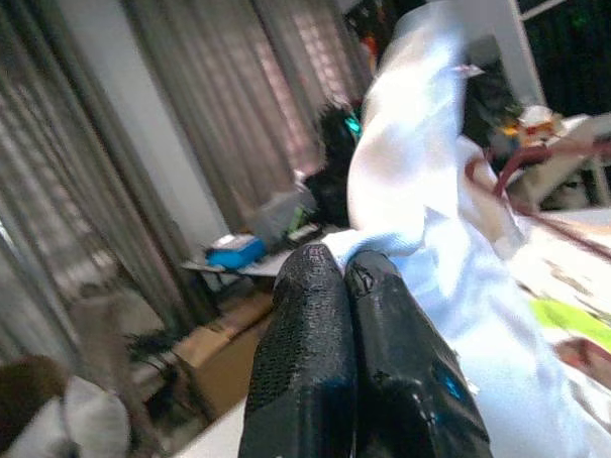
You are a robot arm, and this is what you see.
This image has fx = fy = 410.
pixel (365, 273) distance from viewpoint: 7.8 cm
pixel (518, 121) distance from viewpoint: 134.8 cm
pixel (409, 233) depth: 10.5 cm
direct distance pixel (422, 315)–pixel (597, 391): 36.5 cm
